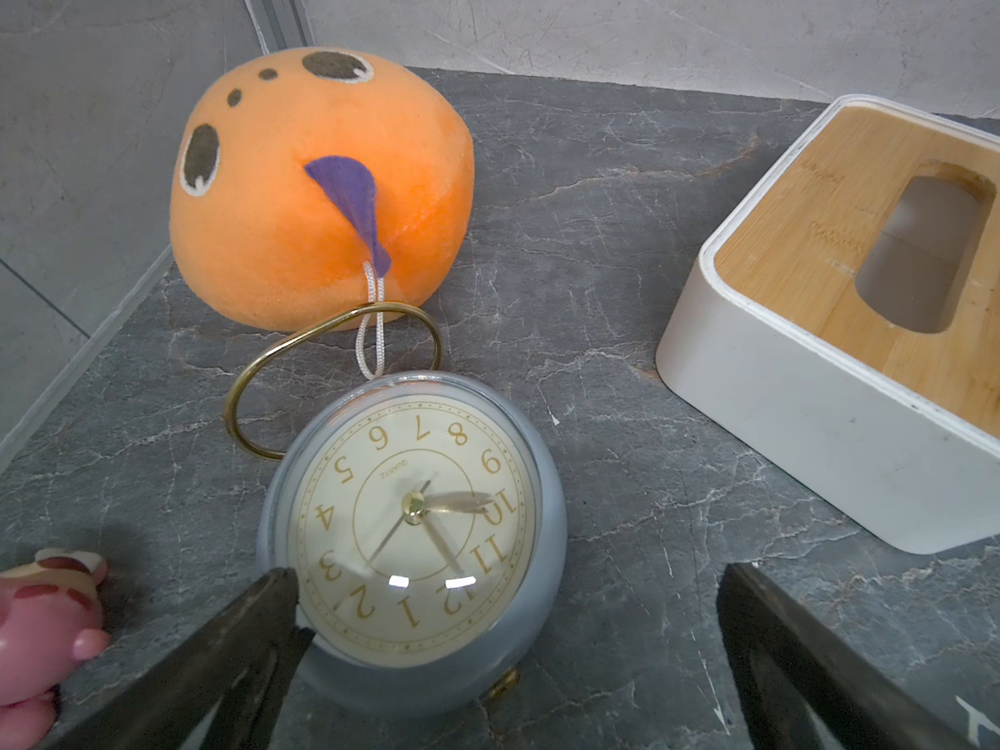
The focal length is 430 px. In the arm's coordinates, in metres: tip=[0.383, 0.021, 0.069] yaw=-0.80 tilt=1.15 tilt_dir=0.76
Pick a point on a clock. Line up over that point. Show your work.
Clock: pixel (413, 522)
Spot straight below the gripper: (510, 611)
Offset right in the picture ≈ -0.025 m
Offset up in the picture ≈ 0.019 m
Picture right, in the arm's axes = (cos(yaw), sin(yaw)) = (cos(-0.80), sin(-0.80)) = (0.697, -0.717)
Picture up, in the arm's axes = (-sin(yaw), cos(yaw)) = (0.717, 0.697)
Move = offset right × picture right + offset up × picture up = -0.025 × (0.697, -0.717) + 0.019 × (0.717, 0.697) = (-0.004, 0.031) m
New position = tip + move = (0.383, 0.021) + (-0.004, 0.031) = (0.379, 0.052) m
Distance to move = √((-0.004)² + 0.031²) = 0.031 m
Lined up already (within 0.02 m)? 0.031 ≥ 0.02, so no
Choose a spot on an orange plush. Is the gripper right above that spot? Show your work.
Orange plush: pixel (323, 188)
Spot straight below the gripper: (510, 611)
Offset right in the picture ≈ -0.057 m
Offset up in the picture ≈ 0.100 m
Picture right, in the arm's axes = (cos(yaw), sin(yaw)) = (cos(-0.80), sin(-0.80)) = (0.697, -0.717)
Picture up, in the arm's axes = (-sin(yaw), cos(yaw)) = (0.717, 0.697)
Move = offset right × picture right + offset up × picture up = -0.057 × (0.697, -0.717) + 0.100 × (0.717, 0.697) = (0.032, 0.111) m
New position = tip + move = (0.383, 0.021) + (0.032, 0.111) = (0.415, 0.132) m
Distance to move = √(0.032² + 0.111²) = 0.116 m
Lined up (within 0.02 m)? 0.116 ≥ 0.02, so no
